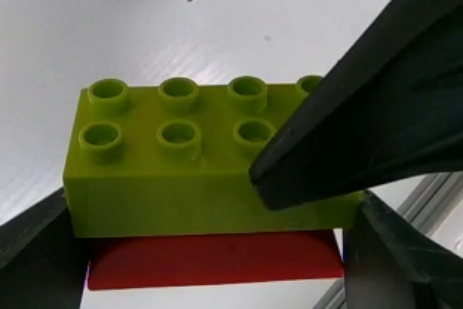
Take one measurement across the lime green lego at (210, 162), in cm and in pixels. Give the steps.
Actual span ≈ 3.4 cm
Edges: (208, 86), (213, 232)
Span in pixels = sqrt((213 - 208)^2 + (232 - 86)^2) = 146 px
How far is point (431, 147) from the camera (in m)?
0.100
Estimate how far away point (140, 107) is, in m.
0.134
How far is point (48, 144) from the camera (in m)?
0.302
